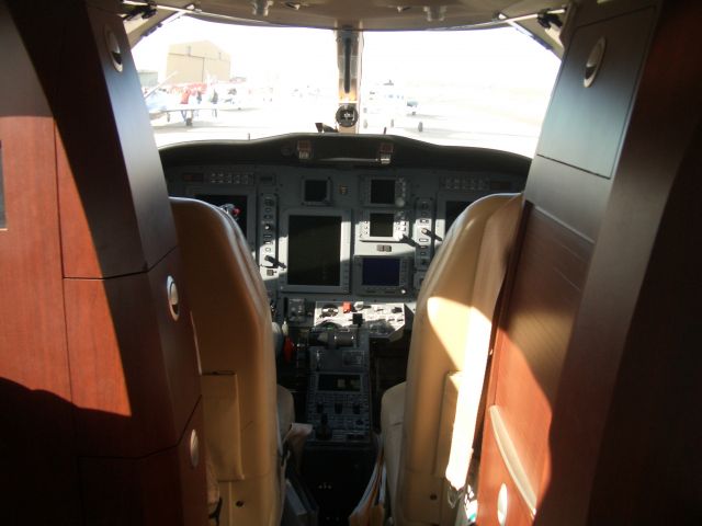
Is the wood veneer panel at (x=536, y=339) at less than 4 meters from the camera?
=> Yes
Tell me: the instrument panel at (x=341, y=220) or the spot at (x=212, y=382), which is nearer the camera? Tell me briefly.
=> The spot at (x=212, y=382), I think.
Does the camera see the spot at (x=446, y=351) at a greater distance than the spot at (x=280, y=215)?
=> No
